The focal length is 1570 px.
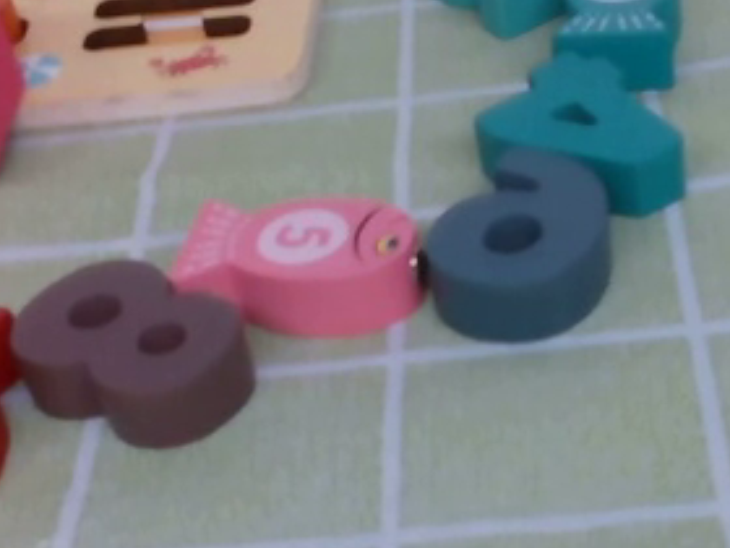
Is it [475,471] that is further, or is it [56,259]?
[56,259]

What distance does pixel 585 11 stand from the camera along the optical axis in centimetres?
37.8

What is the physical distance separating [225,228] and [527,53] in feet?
0.34

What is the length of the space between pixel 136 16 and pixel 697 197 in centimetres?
16.1

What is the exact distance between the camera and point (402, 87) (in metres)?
0.39

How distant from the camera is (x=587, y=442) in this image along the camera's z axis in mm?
289

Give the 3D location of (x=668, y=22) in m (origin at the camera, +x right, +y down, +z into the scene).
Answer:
(0.072, -0.059, 0.374)

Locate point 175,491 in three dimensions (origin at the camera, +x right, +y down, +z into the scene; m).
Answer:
(-0.035, 0.040, 0.292)

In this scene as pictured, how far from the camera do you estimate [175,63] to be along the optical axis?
40.2 cm

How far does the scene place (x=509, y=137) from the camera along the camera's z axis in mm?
345

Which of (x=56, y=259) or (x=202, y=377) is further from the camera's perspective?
(x=56, y=259)

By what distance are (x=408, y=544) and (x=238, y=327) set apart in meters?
0.06

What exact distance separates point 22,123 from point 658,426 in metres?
0.18

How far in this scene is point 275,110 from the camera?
0.39 metres

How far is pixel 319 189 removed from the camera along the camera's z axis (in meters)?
0.36

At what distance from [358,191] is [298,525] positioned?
0.330 ft

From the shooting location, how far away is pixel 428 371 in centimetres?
31.0

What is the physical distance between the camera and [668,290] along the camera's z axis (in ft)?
1.05

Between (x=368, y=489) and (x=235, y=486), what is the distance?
0.03 m

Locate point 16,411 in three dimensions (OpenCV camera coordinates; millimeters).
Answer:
(-68, 27, 314)
